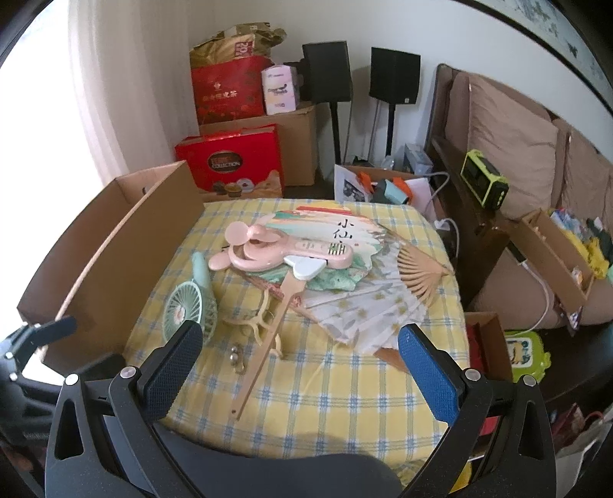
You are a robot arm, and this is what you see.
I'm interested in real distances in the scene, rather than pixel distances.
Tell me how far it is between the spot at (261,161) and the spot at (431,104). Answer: 33.0 inches.
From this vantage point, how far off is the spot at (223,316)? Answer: 10.8 inches.
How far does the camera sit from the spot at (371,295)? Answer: 9.9 inches.
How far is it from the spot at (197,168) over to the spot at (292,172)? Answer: 12.6 inches.
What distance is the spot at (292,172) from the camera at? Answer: 30.2 inches.
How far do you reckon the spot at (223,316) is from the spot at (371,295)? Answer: 7.0 inches.
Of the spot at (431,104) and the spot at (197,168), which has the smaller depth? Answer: The spot at (197,168).
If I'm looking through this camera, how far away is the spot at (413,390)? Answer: 7.6 inches.
